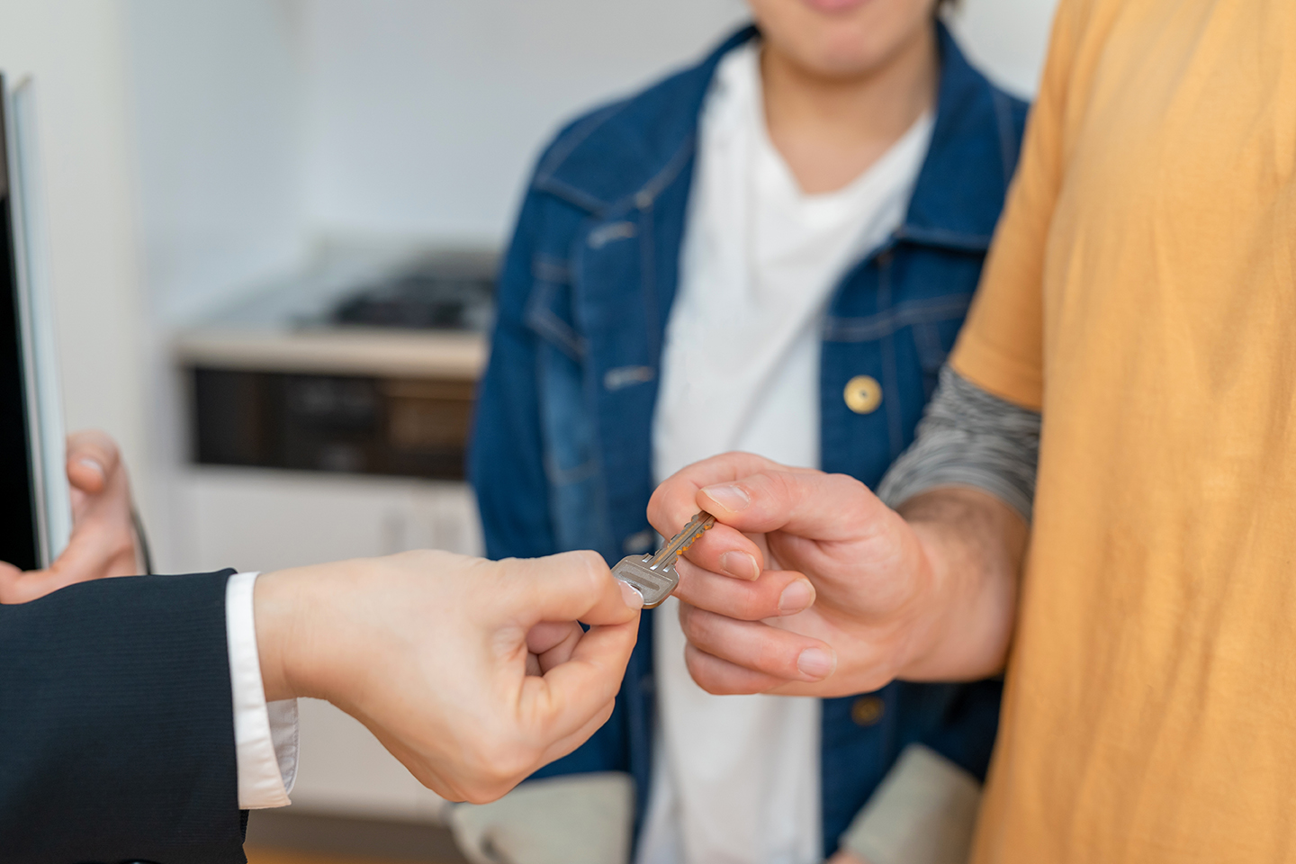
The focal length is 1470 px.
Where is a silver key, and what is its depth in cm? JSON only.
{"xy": [660, 563], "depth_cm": 54.9}
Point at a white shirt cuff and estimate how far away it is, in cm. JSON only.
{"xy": [254, 710], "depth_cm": 47.3}
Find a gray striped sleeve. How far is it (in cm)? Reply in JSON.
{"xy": [968, 447], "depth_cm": 71.7}
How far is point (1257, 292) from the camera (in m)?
0.532
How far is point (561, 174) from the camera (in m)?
0.908
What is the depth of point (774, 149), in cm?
89.6
